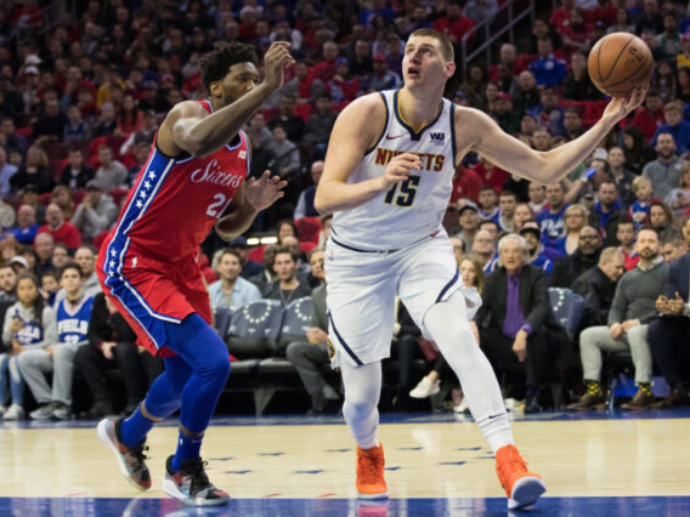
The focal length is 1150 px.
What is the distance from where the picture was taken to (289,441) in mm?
7431

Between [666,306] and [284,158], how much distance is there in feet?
21.9

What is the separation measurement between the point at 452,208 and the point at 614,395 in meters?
3.49

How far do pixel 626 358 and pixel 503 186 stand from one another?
3.67m

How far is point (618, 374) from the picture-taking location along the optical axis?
933 centimetres

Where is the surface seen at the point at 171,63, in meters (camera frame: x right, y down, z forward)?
(-2.74, -3.09, 18.26)

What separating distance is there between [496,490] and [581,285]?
5.16 meters

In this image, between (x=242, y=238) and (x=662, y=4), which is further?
(x=662, y=4)

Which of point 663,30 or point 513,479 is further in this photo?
point 663,30

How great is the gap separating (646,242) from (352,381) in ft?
16.9

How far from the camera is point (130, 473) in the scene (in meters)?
5.20

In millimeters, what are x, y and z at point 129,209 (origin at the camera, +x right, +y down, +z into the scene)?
(-924, -211, 4943)

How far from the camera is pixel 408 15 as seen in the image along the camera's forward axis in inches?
663

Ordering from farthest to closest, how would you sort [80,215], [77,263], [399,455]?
[80,215] > [77,263] > [399,455]

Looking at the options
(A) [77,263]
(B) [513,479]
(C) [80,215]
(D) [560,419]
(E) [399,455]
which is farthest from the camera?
(C) [80,215]

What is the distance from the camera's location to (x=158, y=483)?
5603 mm

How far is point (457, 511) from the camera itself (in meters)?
4.28

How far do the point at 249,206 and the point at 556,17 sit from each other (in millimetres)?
11389

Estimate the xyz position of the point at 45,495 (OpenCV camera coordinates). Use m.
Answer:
(-1.34, 1.06, 5.17)

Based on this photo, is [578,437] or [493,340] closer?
[578,437]

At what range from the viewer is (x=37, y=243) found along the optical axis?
519 inches

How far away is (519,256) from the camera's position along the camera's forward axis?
933cm

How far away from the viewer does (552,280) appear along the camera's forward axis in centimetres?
1006
